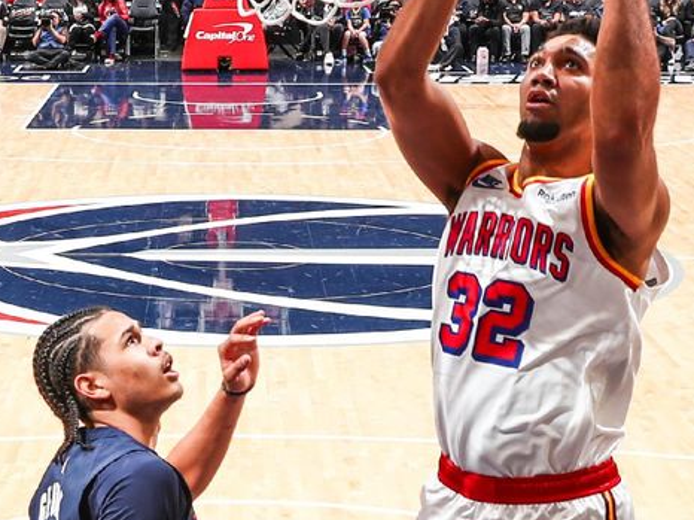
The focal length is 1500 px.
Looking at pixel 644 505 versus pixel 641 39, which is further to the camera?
pixel 644 505

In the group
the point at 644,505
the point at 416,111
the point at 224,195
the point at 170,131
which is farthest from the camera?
the point at 170,131

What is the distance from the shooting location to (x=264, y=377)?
7.53m

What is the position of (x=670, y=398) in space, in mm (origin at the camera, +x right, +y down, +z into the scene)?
(1553, 665, 7183)

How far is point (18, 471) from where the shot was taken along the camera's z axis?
6.26 metres

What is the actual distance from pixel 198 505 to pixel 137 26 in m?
17.3

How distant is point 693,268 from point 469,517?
6830 mm

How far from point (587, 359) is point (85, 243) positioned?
24.5 ft

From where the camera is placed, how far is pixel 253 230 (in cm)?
1079

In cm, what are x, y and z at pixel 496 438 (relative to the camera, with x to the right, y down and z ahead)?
(32, 39, 327)

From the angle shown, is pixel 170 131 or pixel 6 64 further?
pixel 6 64

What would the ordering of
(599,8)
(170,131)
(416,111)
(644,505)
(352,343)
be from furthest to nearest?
(599,8) > (170,131) > (352,343) > (644,505) > (416,111)

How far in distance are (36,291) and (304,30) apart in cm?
1424

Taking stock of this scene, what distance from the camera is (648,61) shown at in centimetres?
298

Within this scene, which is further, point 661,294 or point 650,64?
point 661,294

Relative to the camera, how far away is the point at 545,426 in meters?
3.24

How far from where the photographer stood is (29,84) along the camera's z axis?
19.4 m

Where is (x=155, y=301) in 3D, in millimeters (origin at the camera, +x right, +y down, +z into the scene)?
(-1114, 242, 8851)

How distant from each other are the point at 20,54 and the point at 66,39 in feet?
4.56

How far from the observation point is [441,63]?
70.8 ft

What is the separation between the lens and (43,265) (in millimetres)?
9720

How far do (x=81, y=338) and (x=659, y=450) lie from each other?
4067 mm

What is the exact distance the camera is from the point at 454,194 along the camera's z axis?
3606mm
